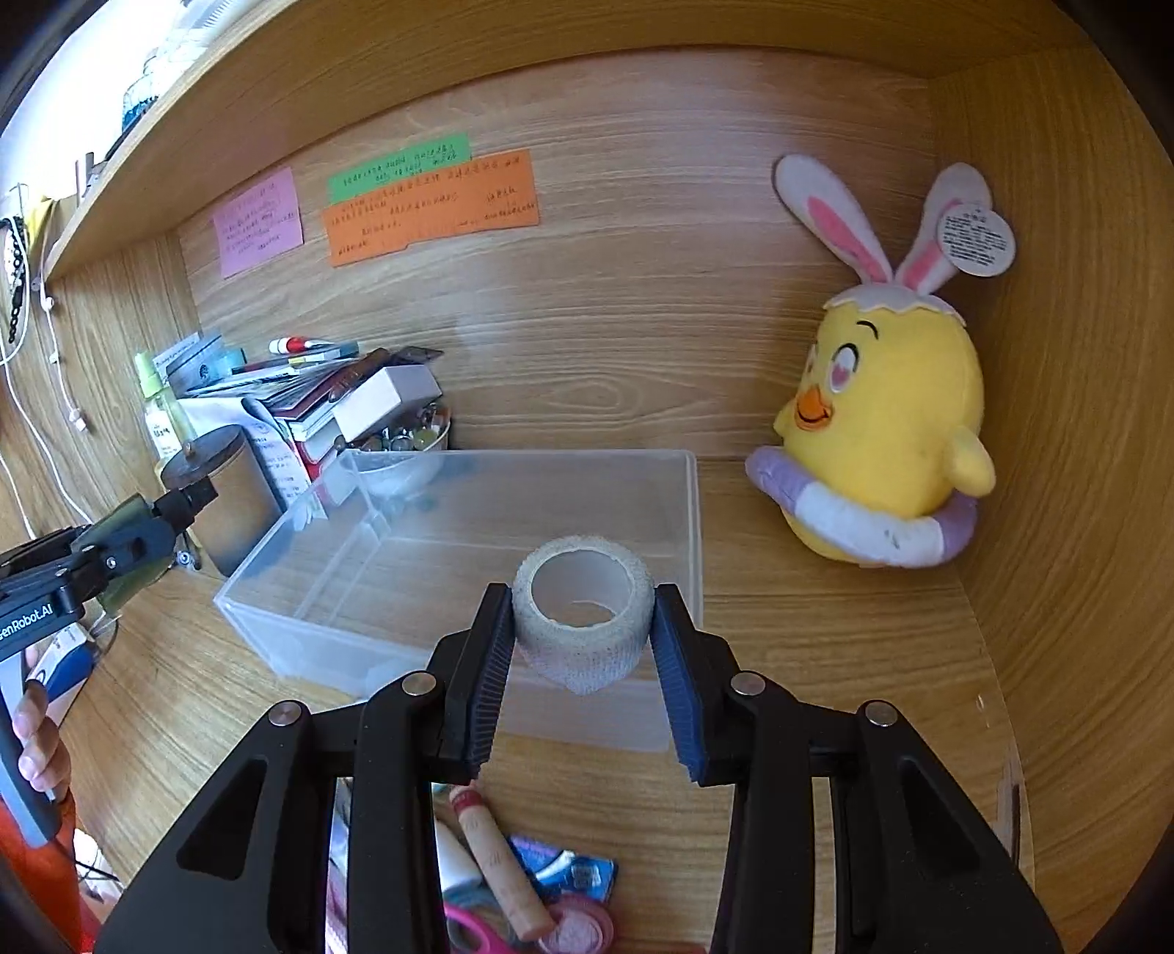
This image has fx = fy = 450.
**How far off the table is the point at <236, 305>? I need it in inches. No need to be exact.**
8 inches

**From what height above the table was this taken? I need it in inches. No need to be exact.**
9 inches

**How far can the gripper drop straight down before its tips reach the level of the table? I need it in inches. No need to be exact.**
4 inches

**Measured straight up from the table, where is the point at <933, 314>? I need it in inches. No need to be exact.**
7 inches

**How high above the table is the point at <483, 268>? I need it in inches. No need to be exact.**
7 inches

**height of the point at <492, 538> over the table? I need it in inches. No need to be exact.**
0 inches

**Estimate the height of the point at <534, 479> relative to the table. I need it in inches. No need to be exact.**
2 inches

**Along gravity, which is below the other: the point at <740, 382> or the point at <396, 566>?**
the point at <396, 566>

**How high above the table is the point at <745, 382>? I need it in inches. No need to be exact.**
3 inches

